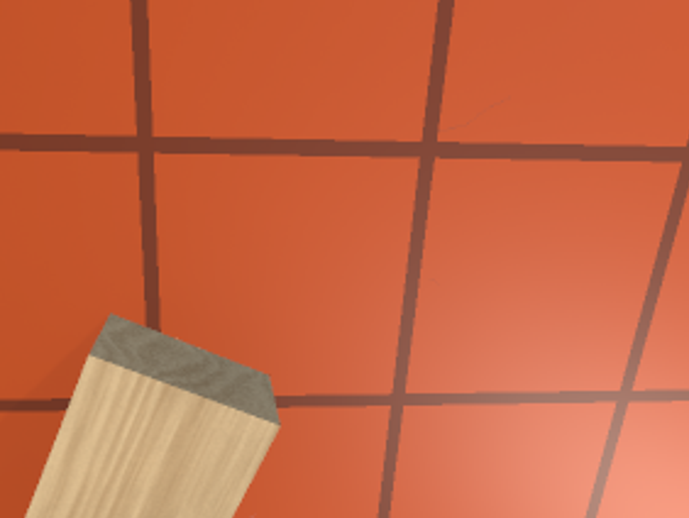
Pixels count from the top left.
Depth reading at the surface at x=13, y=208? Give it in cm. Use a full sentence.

Seen from the camera, the surface at x=13, y=208 lies at a depth of 11.0 cm.

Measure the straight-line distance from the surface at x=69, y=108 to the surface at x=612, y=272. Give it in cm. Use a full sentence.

A string stretched from the surface at x=69, y=108 to the surface at x=612, y=272 would measure 12.7 cm.

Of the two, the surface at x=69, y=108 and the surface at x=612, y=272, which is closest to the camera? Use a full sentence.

In the comparison between the surface at x=69, y=108 and the surface at x=612, y=272, the closer to the camera is the surface at x=69, y=108.

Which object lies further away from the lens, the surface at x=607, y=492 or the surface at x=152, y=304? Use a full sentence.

In this photo, of the surface at x=607, y=492 and the surface at x=152, y=304, the more distant one is the surface at x=607, y=492.

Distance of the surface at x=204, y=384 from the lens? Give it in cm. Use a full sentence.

The surface at x=204, y=384 sits 10.9 cm from the camera.

